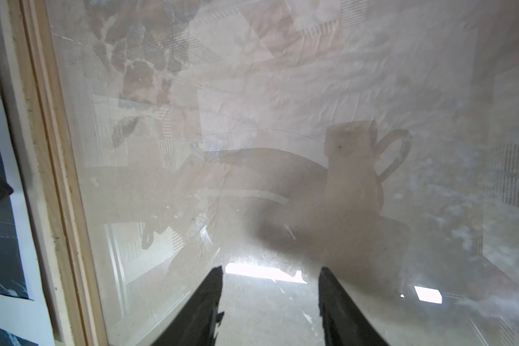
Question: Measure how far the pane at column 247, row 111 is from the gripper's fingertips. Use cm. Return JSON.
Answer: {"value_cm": 8.3}

